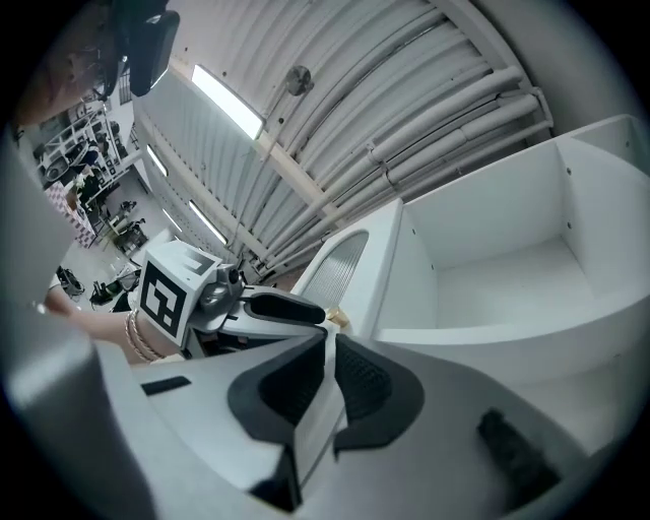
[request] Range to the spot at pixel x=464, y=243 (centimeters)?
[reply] 30.9cm
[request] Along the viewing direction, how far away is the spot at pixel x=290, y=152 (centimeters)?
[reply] 137.8cm
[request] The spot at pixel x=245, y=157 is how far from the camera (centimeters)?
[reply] 166.7cm
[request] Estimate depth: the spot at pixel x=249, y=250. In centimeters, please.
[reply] 362.5cm
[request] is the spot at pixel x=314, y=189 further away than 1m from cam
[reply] yes
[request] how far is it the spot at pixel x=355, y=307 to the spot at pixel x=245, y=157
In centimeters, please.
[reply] 232.8cm
